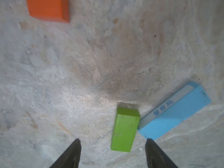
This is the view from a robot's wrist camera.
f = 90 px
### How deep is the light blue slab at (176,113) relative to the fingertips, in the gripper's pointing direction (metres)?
Approx. 0.029 m

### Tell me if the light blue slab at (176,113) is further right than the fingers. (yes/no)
Yes

